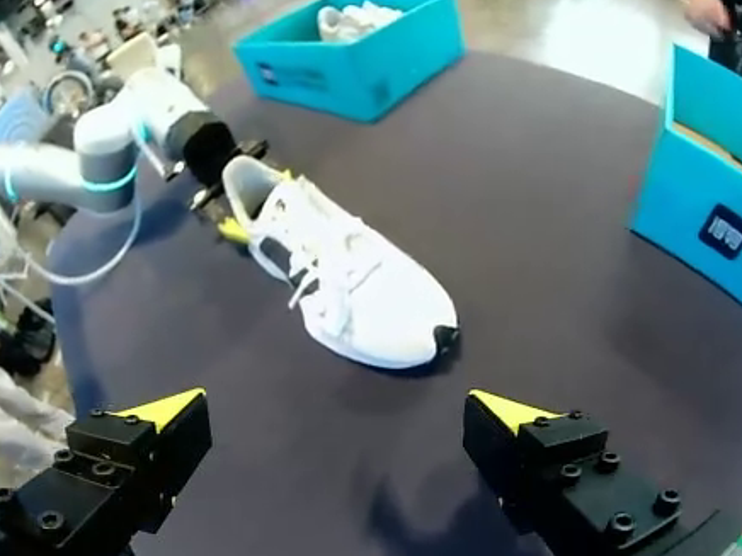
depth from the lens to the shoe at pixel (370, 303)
Roughly 287 millimetres.
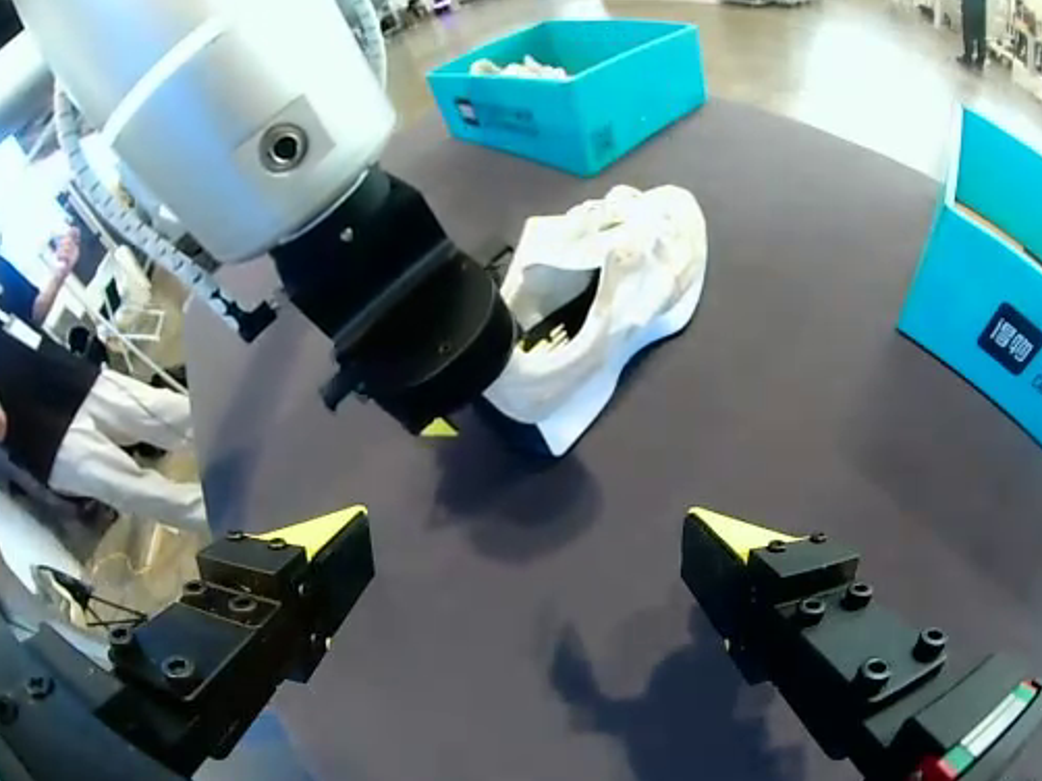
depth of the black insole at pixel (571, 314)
Roughly 357 millimetres.
